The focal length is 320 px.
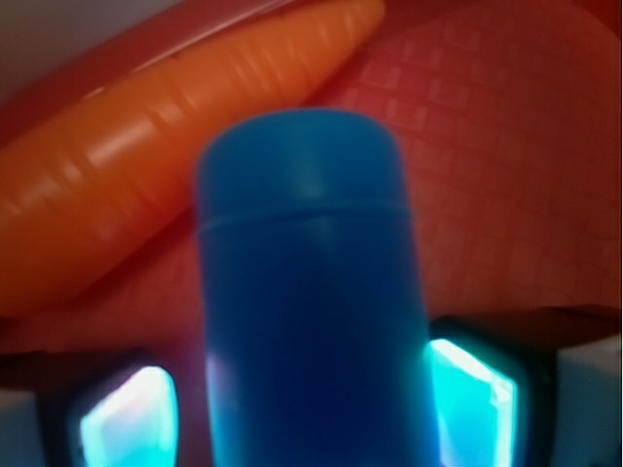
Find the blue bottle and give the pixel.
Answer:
[307,292]

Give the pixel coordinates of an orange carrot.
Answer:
(147,164)

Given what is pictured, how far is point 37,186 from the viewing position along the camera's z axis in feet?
0.209
